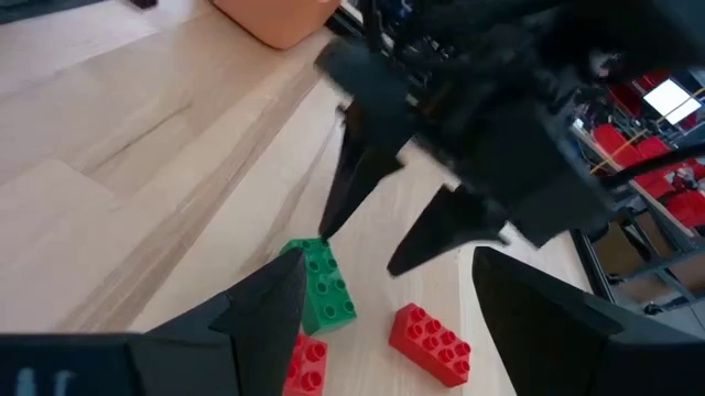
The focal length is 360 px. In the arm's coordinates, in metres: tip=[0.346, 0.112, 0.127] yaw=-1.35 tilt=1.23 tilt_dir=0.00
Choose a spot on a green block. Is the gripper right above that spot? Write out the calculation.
Green block: pixel (321, 287)
Going straight down, the gripper lands at: (238, 393)
Error right in the picture ≈ 0.035 m
Error up in the picture ≈ 0.068 m
Picture right, in the arm's axes = (cos(yaw), sin(yaw)) = (cos(-1.35), sin(-1.35)) = (0.219, -0.976)
Picture up, in the arm's axes = (-sin(yaw), cos(yaw)) = (0.976, 0.219)
Move = error right × picture right + error up × picture up = 0.035 × (0.219, -0.976) + 0.068 × (0.976, 0.219) = (0.074, -0.019) m
Target = tip + move = (0.346, 0.112) + (0.074, -0.019) = (0.420, 0.093) m
Distance to move = √(0.074² + (-0.019)²) = 0.076 m
Lined up (within 0.02 m)? 0.076 ≥ 0.02, so no
